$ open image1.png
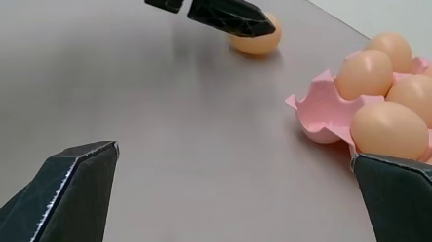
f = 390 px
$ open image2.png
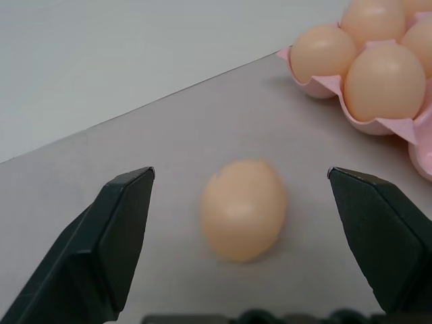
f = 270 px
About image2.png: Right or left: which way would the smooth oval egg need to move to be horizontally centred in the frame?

left

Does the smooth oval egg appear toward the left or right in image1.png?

right

